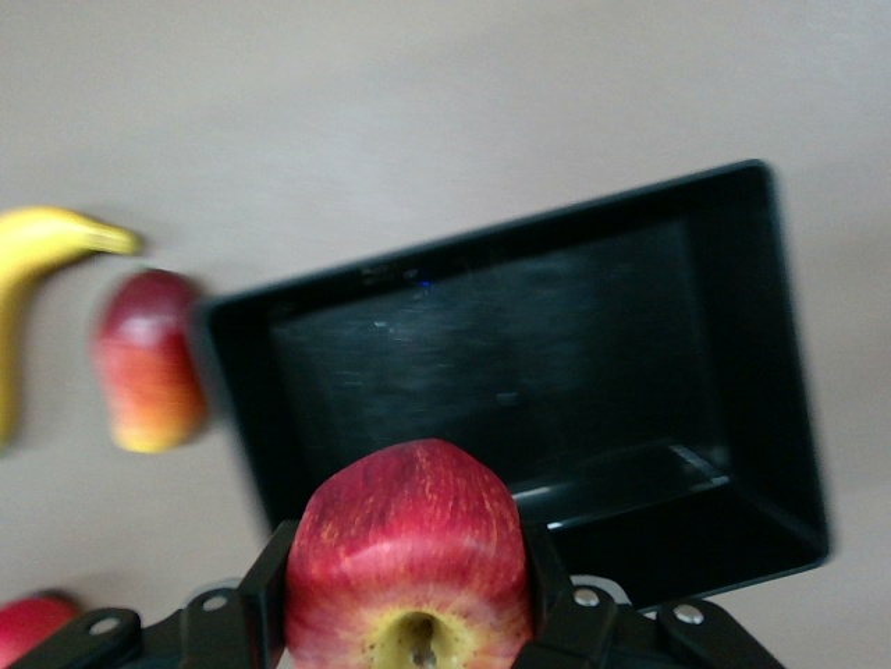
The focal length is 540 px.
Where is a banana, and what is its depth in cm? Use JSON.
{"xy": [42, 237], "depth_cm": 34.3}
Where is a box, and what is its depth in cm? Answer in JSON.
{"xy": [602, 347], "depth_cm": 39.6}
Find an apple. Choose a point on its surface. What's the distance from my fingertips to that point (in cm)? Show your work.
Where the fingertips would meet: pixel (416, 544), depth ≈ 16.4 cm
Apple: pixel (407, 577), depth ≈ 12.6 cm
Ahead = object depth − fingertip depth = 12.6 − 16.4 = -3.8 cm
Right of the fingertips ≈ 0.0 cm
Down from the fingertips ≈ -0.7 cm
Total distance = √(ahead² + right² + down²) = √((-3.8)² + 0.0² + (-0.7)²) = 3.9 cm
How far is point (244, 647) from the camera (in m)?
0.10
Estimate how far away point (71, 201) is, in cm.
36.7
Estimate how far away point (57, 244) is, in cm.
34.8
